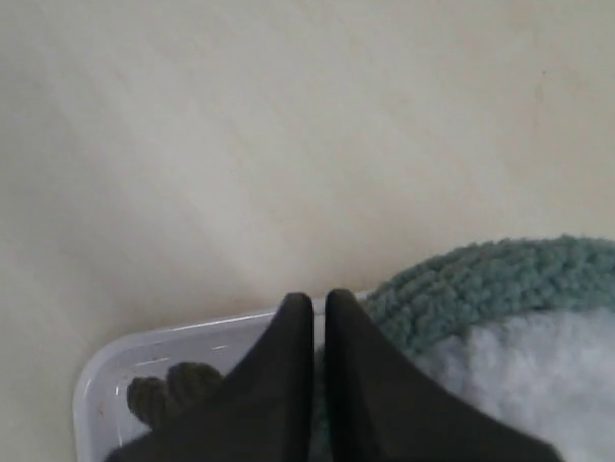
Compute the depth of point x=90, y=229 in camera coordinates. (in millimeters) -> 261 millimeters
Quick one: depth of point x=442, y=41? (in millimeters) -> 306 millimeters
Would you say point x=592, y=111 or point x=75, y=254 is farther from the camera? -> Point x=592, y=111
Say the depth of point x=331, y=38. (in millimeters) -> 295 millimeters
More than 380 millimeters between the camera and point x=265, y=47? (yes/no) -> No
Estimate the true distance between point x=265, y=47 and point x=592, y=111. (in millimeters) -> 207 millimeters
